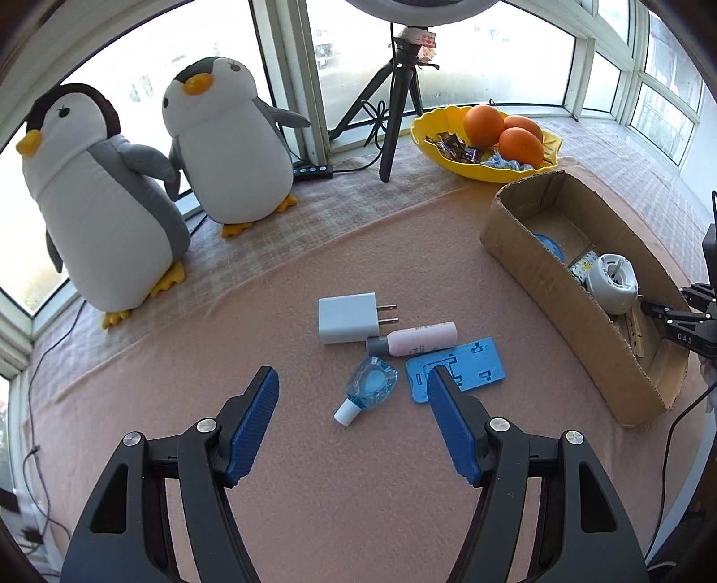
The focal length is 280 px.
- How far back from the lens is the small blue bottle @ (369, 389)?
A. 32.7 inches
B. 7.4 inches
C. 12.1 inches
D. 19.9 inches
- B
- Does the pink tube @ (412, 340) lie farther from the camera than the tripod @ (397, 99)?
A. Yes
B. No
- B
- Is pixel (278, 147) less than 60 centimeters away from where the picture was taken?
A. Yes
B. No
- A
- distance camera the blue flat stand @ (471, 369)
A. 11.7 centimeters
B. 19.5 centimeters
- B
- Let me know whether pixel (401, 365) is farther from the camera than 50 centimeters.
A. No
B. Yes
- A
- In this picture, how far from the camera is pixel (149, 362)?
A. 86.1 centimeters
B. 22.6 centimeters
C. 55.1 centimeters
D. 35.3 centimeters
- B
